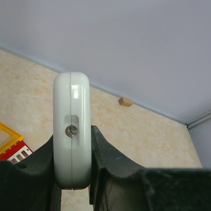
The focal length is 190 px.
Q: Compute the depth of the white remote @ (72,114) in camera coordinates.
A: Approximately 8.3 cm.
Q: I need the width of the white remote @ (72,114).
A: Approximately 1.7 cm.
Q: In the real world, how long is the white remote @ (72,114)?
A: It's 5.3 cm long.
